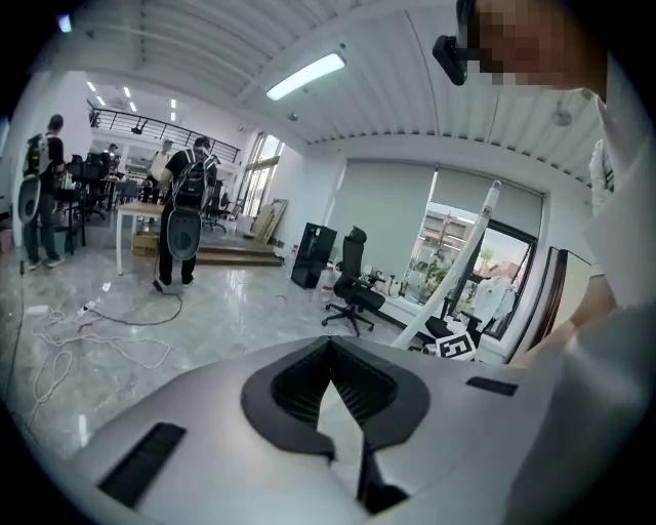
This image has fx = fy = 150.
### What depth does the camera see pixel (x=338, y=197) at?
308 cm

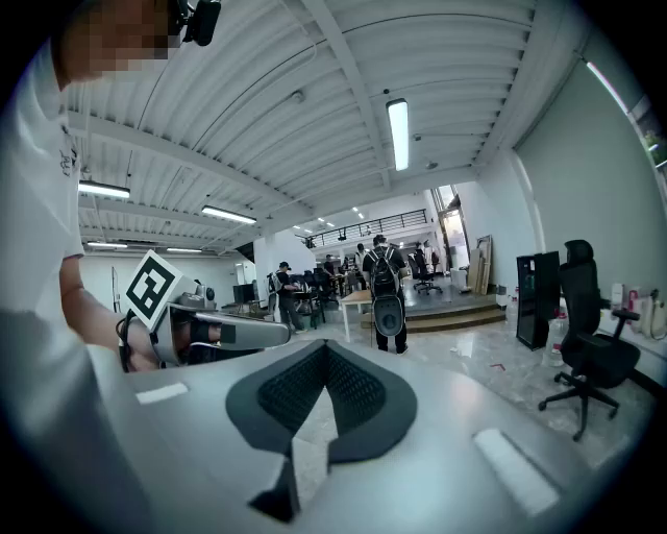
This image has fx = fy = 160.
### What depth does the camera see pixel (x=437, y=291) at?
385 cm

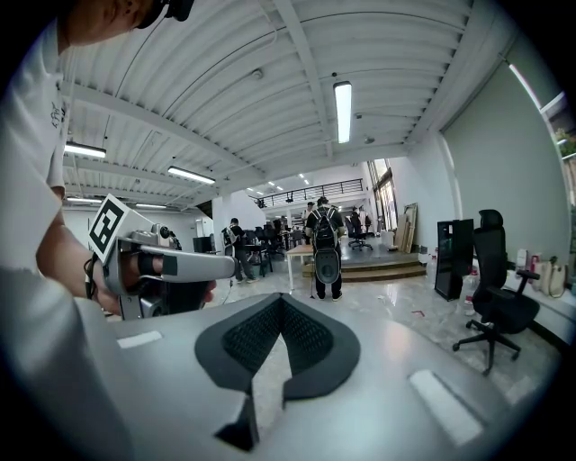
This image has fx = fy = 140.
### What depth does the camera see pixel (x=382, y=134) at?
221 cm

